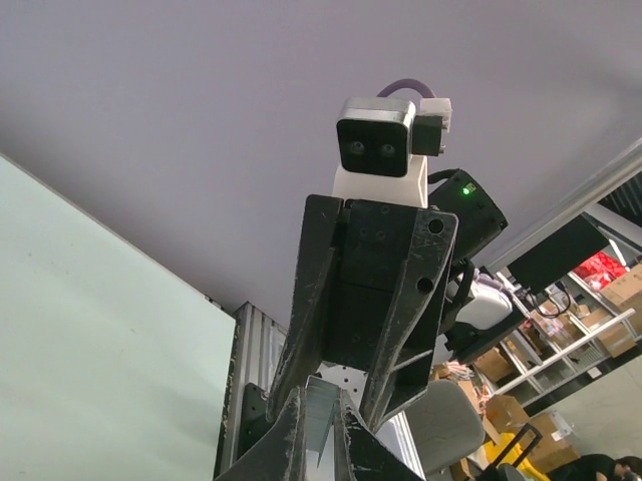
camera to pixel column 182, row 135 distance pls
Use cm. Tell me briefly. It's roughly 64.4cm from the lens.
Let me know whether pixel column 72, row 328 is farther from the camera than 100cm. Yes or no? No.
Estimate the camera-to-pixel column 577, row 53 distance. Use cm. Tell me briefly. It's 55.6cm away.
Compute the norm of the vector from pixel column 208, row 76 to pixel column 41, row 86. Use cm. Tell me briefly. I get 26.2cm.
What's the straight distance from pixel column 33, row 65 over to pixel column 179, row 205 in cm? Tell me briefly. 29.8cm
